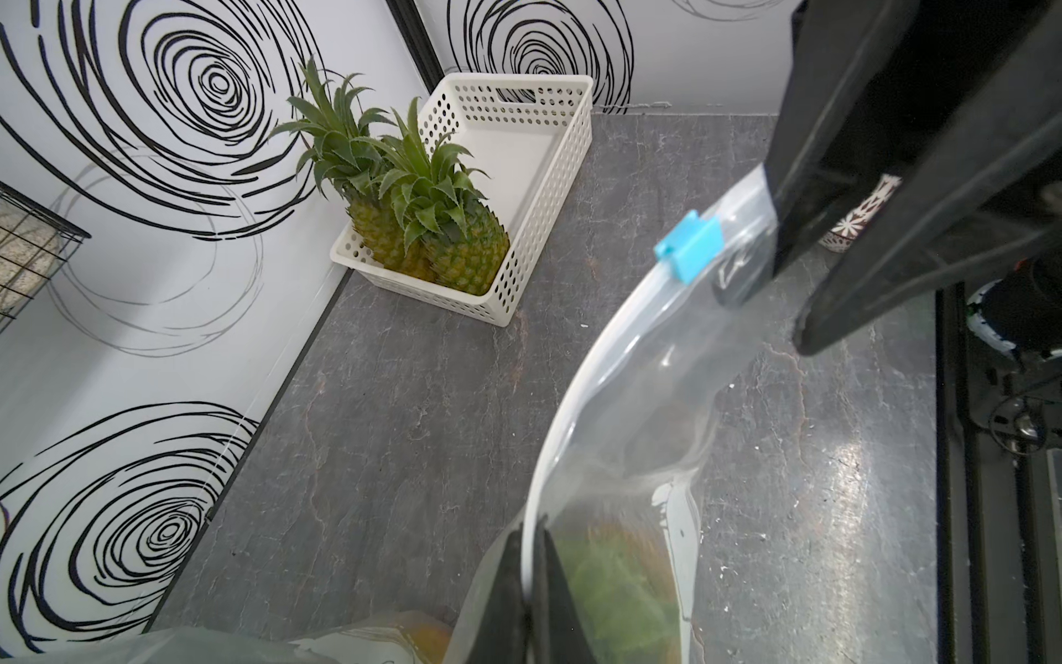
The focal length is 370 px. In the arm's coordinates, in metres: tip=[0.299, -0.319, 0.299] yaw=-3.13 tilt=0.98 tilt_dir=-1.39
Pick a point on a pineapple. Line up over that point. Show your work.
Pineapple: at (348, 162)
Spot straight below the gripper: (607, 547)
Error right in the picture ~ -0.205 m
Error up in the picture ~ 0.317 m
Picture right, in the arm's axes = (cos(yaw), sin(yaw)) = (cos(-3.13), sin(-3.13)) = (-1.000, -0.012)
Picture up, in the arm's axes = (-sin(yaw), cos(yaw)) = (0.012, -1.000)
Move = error right * picture right + error up * picture up = -0.205 * (-1.000, -0.012) + 0.317 * (0.012, -1.000) = (0.209, -0.315) m
Goal = tip + move = (0.299, -0.319) + (0.209, -0.315) = (0.508, -0.634) m
Distance to move = sqrt(0.209**2 + (-0.315)**2) = 0.378 m
Lined up before the move (within 0.02 m)? 0.378 >= 0.02, so no
